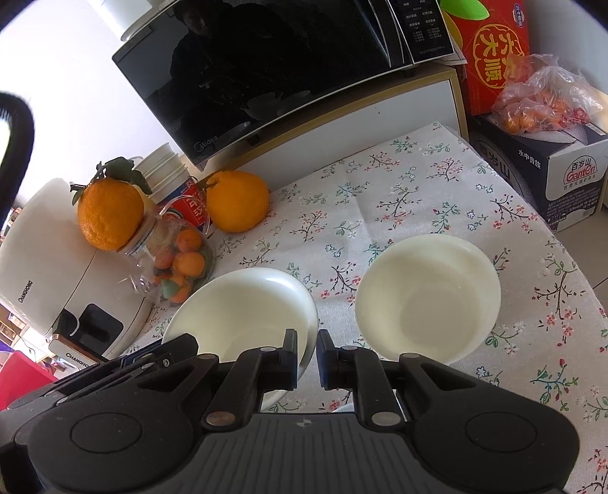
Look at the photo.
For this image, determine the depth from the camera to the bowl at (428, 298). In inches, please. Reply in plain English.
9.2 inches, roughly.
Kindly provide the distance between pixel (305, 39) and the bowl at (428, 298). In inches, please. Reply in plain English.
They're about 13.8 inches apart.
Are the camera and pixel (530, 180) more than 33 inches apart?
No
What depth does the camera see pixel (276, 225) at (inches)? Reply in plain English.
Depth: 15.9 inches.
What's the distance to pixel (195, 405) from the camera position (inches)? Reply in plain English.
I'd say 2.6 inches.
